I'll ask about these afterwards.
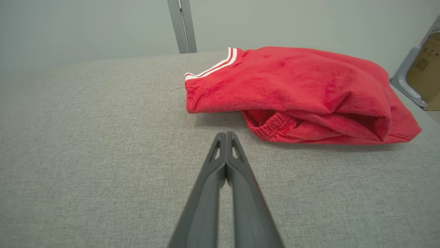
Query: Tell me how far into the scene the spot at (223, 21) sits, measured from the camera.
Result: around 23.3in
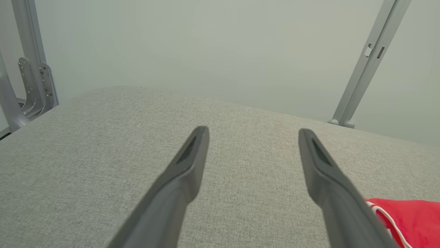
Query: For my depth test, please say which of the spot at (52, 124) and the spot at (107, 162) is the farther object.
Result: the spot at (52, 124)
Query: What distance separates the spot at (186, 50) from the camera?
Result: around 25.6in
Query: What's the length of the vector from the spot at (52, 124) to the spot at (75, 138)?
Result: around 2.3in
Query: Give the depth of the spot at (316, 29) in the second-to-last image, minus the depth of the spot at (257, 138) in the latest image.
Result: 10.3in
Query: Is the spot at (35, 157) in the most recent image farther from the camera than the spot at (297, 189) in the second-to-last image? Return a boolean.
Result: true
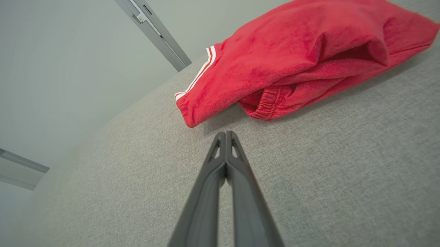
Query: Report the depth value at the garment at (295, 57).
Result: around 5.3in
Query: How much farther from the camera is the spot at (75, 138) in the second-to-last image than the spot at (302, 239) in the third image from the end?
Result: 7.0in
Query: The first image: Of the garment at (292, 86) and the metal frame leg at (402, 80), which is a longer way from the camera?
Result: the metal frame leg
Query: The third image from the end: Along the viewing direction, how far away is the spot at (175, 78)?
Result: around 11.2in
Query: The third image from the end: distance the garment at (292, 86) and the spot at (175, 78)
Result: around 7.6in
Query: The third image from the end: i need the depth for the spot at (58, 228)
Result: around 5.5in
